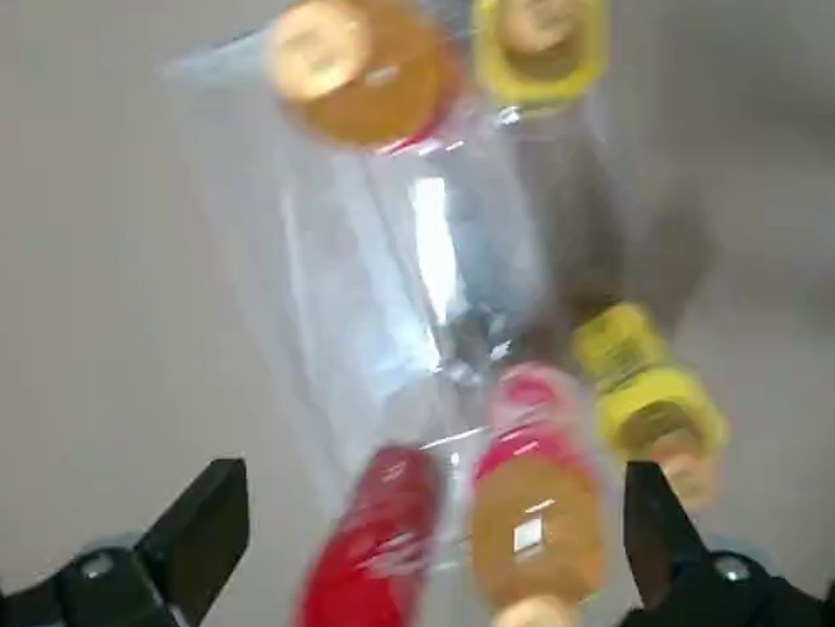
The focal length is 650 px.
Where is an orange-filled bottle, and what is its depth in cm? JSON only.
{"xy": [536, 556], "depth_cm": 26.8}
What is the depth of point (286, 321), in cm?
53.0
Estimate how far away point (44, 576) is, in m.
0.591
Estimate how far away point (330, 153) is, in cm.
50.3
